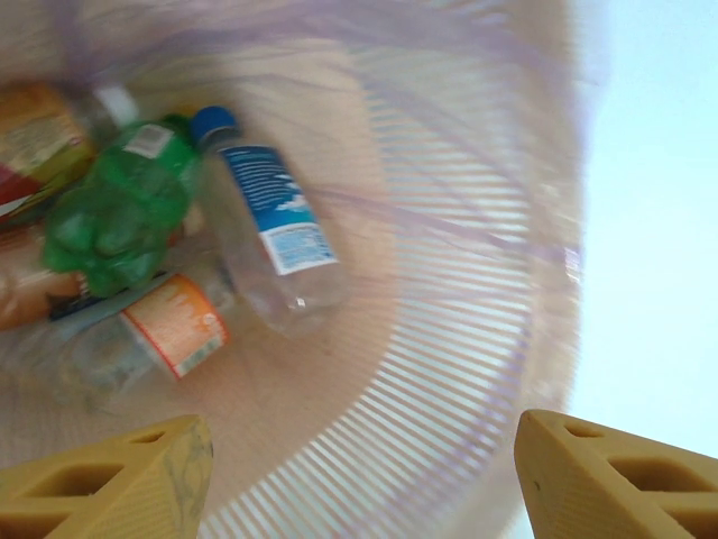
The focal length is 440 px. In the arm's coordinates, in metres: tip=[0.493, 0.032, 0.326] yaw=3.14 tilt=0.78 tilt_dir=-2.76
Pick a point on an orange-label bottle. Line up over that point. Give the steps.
Orange-label bottle: pixel (168, 327)
Where the gripper would land: (110, 287)
Error right in the image: about 0.025 m
Error up in the image: about -0.026 m
Image right, in the arm's axes = (cos(yaw), sin(yaw)) = (cos(3.14), sin(3.14)) = (-1.000, 0.002)
Image up, in the arm's axes = (-sin(yaw), cos(yaw)) = (-0.002, -1.000)
Move = error right * image right + error up * image up = 0.025 * (-1.000, 0.002) + (-0.026) * (-0.002, -1.000) = (-0.025, 0.026) m
Goal = tip + move = (0.493, 0.032) + (-0.025, 0.026) = (0.468, 0.058) m
Length of the move = sqrt((-0.025)^2 + 0.026^2) = 0.036 m
Lined up before the move (within 0.02 m)? 0.036 >= 0.02, so no
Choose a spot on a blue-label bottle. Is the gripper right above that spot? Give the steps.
Blue-label bottle: pixel (269, 225)
Where the gripper would land: (110, 287)
Error right in the image: about 0.075 m
Error up in the image: about 0.033 m
Image right, in the arm's axes = (cos(yaw), sin(yaw)) = (cos(3.14), sin(3.14)) = (-1.000, 0.002)
Image up, in the arm's axes = (-sin(yaw), cos(yaw)) = (-0.002, -1.000)
Move = error right * image right + error up * image up = 0.075 * (-1.000, 0.002) + 0.033 * (-0.002, -1.000) = (-0.075, -0.033) m
Goal = tip + move = (0.493, 0.032) + (-0.075, -0.033) = (0.418, -0.001) m
Length of the move = sqrt((-0.075)^2 + (-0.033)^2) = 0.082 m
Lined up (within 0.02 m)? 0.082 >= 0.02, so no
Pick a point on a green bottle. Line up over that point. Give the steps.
Green bottle: pixel (111, 213)
Where the gripper would land: (110, 287)
Error right in the image: about 0.002 m
Error up in the image: about 0.043 m
Image right, in the arm's axes = (cos(yaw), sin(yaw)) = (cos(3.14), sin(3.14)) = (-1.000, 0.002)
Image up, in the arm's axes = (-sin(yaw), cos(yaw)) = (-0.002, -1.000)
Move = error right * image right + error up * image up = 0.002 * (-1.000, 0.002) + 0.043 * (-0.002, -1.000) = (-0.002, -0.043) m
Goal = tip + move = (0.493, 0.032) + (-0.002, -0.043) = (0.491, -0.011) m
Length of the move = sqrt((-0.002)^2 + (-0.043)^2) = 0.043 m
Lined up before the move (within 0.02 m)? 0.043 >= 0.02, so no
